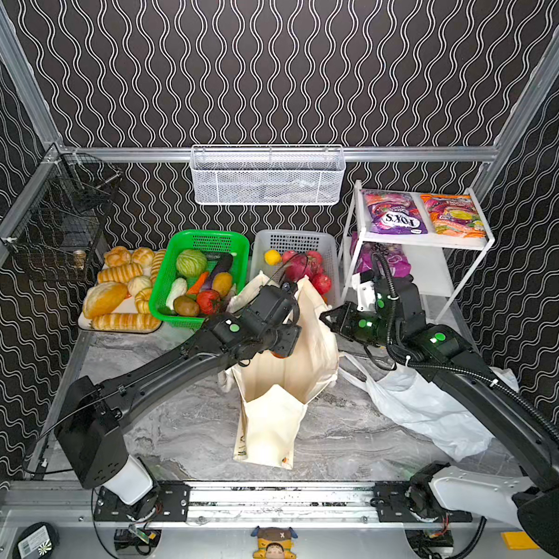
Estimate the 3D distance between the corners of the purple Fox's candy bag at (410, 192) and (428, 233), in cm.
12.5
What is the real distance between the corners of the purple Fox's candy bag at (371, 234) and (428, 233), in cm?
13.2
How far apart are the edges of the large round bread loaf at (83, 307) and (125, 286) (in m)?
0.135
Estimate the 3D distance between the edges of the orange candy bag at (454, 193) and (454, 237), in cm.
13.9
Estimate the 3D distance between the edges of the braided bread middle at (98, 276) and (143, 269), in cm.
14.1
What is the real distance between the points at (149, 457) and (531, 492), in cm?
72.9
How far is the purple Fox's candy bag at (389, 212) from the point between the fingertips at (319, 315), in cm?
29.4
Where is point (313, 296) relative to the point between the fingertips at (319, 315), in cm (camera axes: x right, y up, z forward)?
-1.0, 4.2, 2.7
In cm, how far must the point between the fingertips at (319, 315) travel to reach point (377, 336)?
16.3
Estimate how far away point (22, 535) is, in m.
0.705
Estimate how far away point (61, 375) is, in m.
0.990
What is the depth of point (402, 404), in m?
0.855
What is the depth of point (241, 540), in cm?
71.9
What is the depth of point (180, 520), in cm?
73.7
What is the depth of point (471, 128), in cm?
91.6
